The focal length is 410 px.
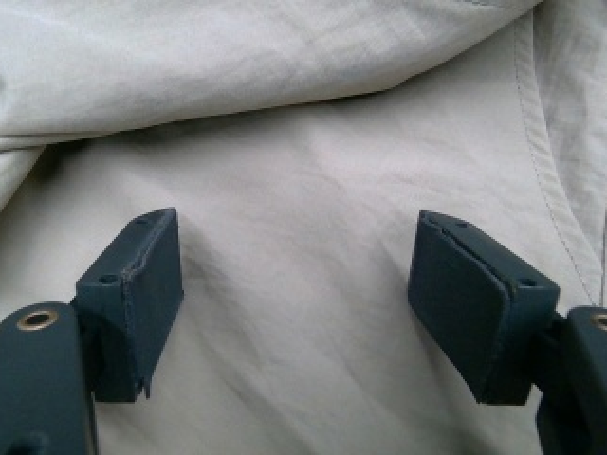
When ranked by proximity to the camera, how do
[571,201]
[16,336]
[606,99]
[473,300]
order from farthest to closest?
[606,99]
[571,201]
[473,300]
[16,336]

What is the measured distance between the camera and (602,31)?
0.170 metres

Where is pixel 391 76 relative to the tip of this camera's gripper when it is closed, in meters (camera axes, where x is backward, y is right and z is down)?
(-0.030, 0.032, -0.058)

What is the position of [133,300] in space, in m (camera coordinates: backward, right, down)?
(-0.067, -0.029, 0.012)

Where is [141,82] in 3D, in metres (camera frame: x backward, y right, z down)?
(-0.125, -0.051, -0.046)

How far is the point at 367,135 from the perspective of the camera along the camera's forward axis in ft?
0.458

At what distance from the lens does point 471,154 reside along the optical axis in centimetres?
13.7

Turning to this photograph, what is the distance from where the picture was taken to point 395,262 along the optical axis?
103mm

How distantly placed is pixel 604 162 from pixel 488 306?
0.098 m

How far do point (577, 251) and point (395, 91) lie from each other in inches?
2.97

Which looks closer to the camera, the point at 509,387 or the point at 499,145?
the point at 509,387

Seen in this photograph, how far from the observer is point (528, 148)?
0.458 ft

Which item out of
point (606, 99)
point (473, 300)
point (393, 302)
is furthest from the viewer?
point (606, 99)

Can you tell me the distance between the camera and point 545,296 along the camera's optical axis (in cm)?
6.9

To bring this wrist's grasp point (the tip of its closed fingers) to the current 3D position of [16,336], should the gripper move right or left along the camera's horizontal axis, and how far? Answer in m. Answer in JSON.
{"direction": "left", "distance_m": 0.040}

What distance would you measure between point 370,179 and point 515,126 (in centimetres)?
5.5

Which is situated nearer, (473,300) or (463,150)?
(473,300)

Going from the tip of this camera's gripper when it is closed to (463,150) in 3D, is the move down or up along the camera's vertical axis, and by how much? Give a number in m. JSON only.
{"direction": "up", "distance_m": 0.031}

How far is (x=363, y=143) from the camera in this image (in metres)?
0.138

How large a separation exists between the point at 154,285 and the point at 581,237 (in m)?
0.118

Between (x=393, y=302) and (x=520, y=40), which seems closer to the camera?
(x=393, y=302)

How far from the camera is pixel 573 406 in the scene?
0.064 m

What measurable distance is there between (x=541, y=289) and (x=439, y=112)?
92mm

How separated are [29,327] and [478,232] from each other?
0.085 m

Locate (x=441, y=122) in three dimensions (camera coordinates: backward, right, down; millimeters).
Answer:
(-144, 46, -36)

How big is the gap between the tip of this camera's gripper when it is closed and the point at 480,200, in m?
0.057

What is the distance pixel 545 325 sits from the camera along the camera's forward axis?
0.232ft
